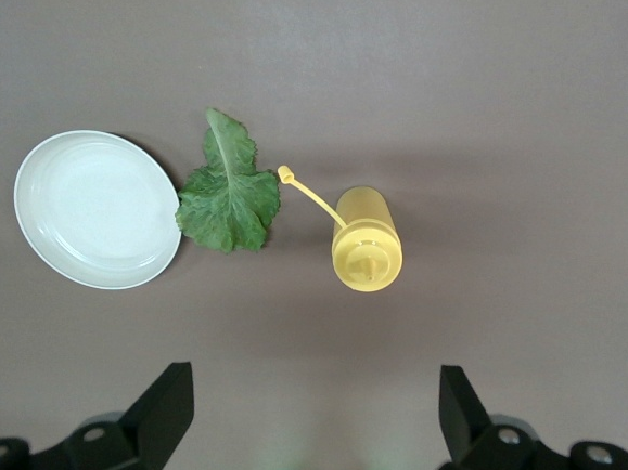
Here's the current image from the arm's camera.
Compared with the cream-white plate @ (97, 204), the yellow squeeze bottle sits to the right in the photo.
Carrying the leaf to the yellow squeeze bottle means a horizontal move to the right in the frame.
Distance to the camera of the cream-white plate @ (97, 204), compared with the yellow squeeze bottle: farther.
